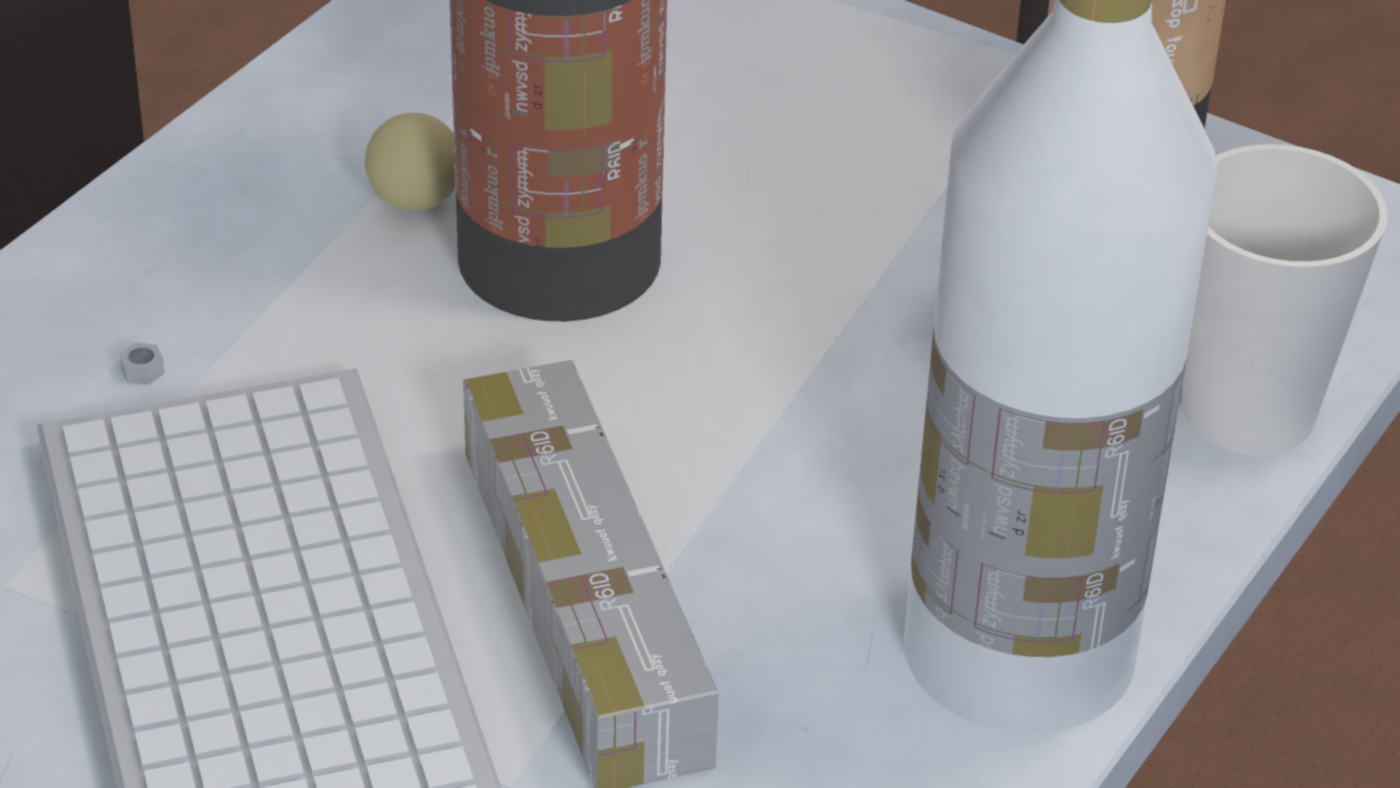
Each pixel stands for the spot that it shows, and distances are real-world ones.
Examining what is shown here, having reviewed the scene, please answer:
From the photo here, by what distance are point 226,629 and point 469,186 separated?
0.238 metres

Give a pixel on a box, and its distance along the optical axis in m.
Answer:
[590, 578], 1.174 m

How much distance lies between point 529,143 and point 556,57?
4.5 centimetres

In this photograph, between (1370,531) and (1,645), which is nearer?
(1,645)

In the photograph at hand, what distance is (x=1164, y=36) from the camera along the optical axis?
1374 millimetres

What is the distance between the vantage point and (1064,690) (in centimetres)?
116.5

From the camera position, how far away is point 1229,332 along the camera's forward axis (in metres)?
1.254

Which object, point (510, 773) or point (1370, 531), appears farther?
point (1370, 531)

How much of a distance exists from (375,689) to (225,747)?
5.9cm

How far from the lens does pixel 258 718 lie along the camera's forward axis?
1.150 m

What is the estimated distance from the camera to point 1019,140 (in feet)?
3.373

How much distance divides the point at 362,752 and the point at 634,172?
0.295 meters

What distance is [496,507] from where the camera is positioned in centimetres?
123.7

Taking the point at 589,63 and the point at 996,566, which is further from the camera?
the point at 589,63

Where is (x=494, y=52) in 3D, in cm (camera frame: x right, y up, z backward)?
(-8.1, 13.5, -126.7)

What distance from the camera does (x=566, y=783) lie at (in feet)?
3.783

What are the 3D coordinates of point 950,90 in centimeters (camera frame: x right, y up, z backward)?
(11.6, 14.1, -148.2)

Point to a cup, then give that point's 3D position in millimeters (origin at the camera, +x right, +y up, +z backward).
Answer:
(1275, 306), at (222, 34, -1234)

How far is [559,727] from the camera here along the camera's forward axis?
1174 mm
